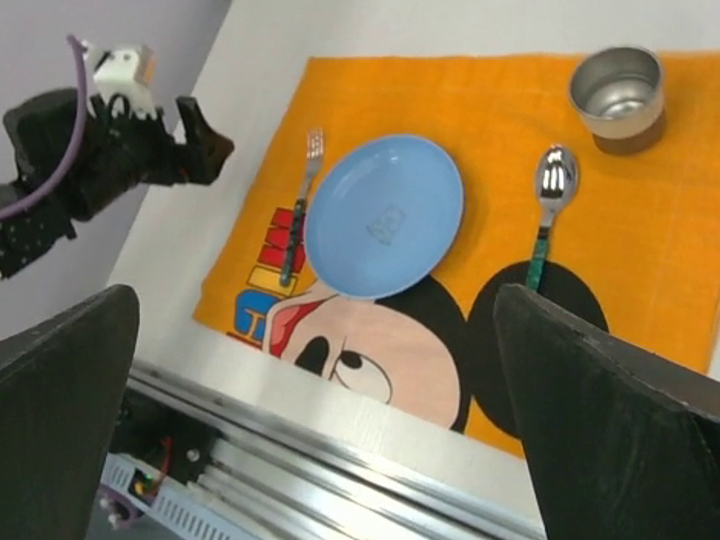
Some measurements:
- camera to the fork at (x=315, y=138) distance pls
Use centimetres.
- 81.1 centimetres.
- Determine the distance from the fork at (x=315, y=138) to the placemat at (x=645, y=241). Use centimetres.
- 42.9 centimetres.
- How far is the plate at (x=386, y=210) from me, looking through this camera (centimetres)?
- 69.6 centimetres.
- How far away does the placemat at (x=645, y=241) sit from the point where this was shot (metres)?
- 0.532 metres.
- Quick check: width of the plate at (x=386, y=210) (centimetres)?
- 19.8 centimetres.
